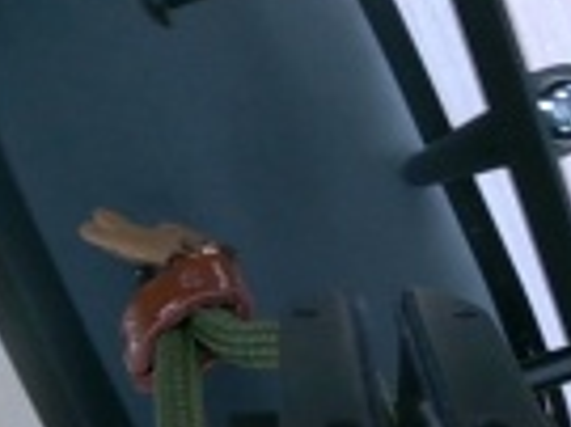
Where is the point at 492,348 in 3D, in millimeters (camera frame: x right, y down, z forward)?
(20, 13, 90)

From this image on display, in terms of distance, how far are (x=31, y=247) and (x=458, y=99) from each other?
0.496 ft

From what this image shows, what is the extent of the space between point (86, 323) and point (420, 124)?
131 mm

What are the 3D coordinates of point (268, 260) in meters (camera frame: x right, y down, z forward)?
(-0.006, 0.016, 0.310)

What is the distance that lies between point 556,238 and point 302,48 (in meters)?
0.212

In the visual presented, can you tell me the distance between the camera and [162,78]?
0.310 m

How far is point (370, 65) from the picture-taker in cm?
30.7

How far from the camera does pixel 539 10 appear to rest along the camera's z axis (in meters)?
0.308

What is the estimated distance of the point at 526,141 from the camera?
4.72 inches

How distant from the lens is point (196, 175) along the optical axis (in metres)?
0.310

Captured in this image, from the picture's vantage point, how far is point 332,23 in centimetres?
30.7

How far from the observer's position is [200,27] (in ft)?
1.015

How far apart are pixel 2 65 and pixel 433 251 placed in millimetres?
156

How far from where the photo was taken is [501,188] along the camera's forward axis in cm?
30.3

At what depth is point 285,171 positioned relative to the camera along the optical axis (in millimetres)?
309

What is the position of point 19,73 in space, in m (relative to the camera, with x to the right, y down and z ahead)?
(-0.088, -0.046, 0.312)
